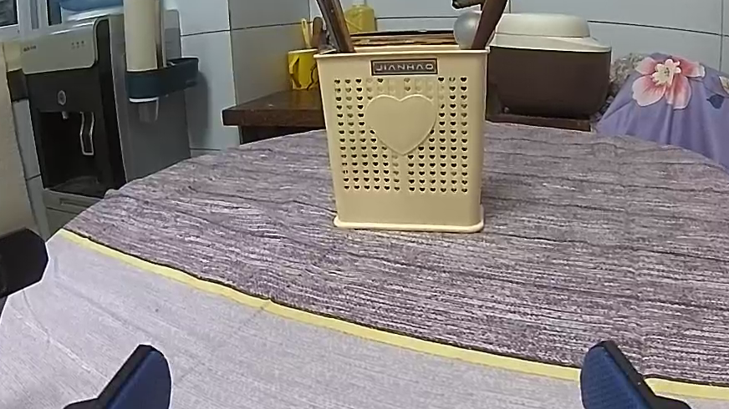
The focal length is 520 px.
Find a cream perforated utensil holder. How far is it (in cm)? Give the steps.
Position in the image: (404, 113)
Edges: (397, 229), (402, 47)
Span in the image = sqrt((402 - 397)**2 + (229 - 47)**2) = 182 px
Actual span ~ 15.7 cm
Distance = focal length * actual span / span in the image = 520 * 15.7 / 182 = 44.9 cm
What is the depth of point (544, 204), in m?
0.488
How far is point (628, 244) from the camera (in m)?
0.392
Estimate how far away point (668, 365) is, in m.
0.249
